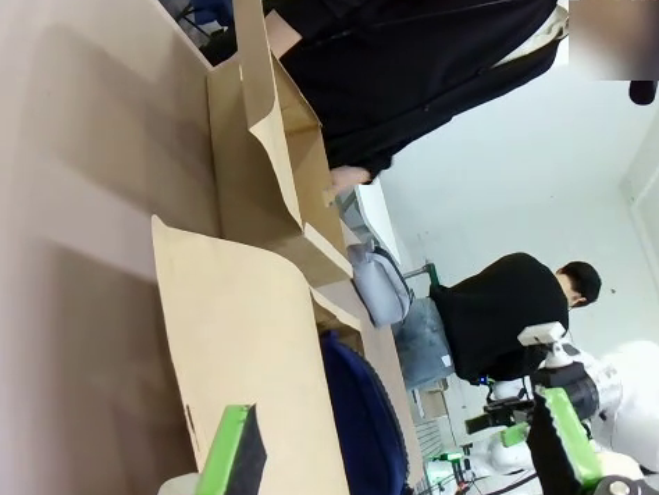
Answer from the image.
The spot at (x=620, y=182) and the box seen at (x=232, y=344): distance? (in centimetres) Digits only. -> 432.5
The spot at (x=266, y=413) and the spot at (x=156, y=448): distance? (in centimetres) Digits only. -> 8.5
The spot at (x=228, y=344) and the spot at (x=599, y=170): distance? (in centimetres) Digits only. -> 402.7
